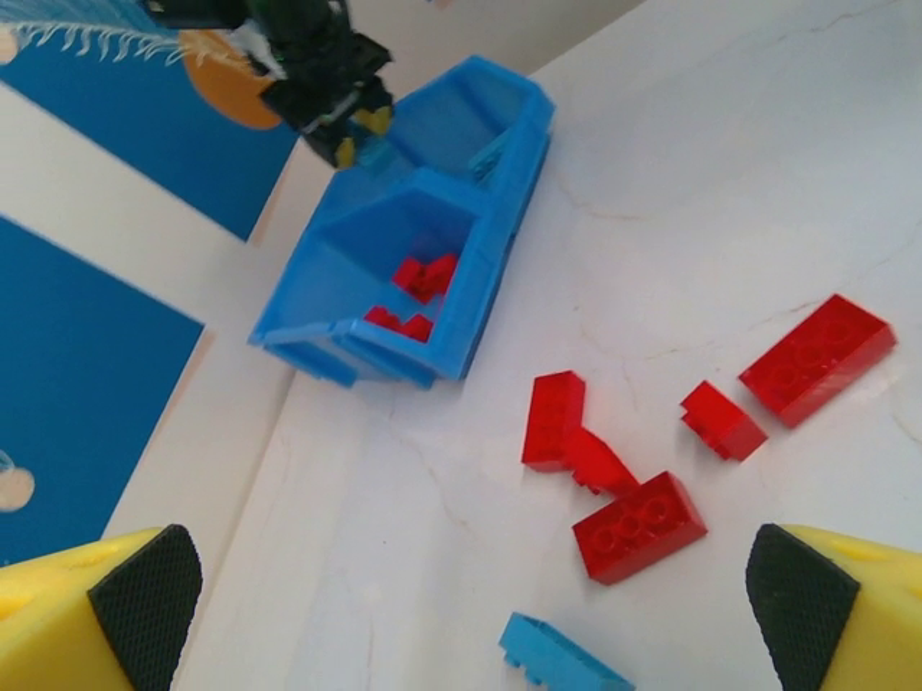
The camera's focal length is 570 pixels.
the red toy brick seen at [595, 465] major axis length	4.5 cm
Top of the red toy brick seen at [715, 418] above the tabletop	3.1 cm
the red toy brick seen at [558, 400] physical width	3.4 cm
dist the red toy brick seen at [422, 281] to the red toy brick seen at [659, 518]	34.8 cm
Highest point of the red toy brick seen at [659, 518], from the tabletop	2.4 cm
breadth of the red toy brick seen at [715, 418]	2.4 cm
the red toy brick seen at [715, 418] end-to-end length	4.2 cm
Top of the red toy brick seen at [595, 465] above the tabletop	3.2 cm
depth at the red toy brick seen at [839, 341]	27.1 cm
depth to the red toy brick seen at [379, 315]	58.2 cm
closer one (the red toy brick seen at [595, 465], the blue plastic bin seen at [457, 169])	the red toy brick
